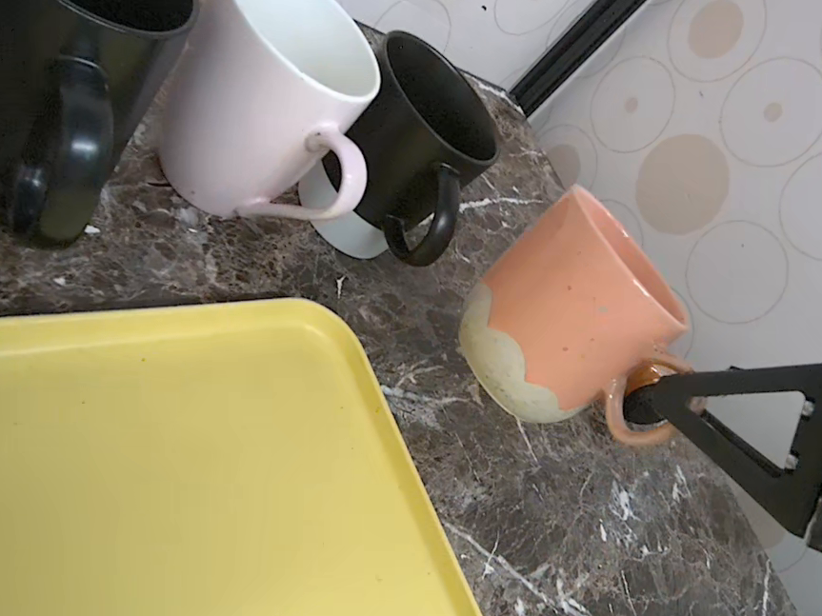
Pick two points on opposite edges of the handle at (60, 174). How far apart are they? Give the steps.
True size ≈ 5.8 cm
Edge pixels: (38, 237), (99, 68)
Size in the image = √((99 - 38)² + (237 - 68)²) = 180 px
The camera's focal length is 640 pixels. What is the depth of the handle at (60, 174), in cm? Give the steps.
Depth = focal length × true size / size in the image = 640 × 5.8 / 180 = 20.6 cm
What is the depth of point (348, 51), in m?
0.326
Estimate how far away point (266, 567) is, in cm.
25.8
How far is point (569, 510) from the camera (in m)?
0.425
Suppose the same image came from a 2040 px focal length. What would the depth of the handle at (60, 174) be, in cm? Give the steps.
Depth = focal length × true size / size in the image = 2040 × 5.8 / 180 = 65.7 cm
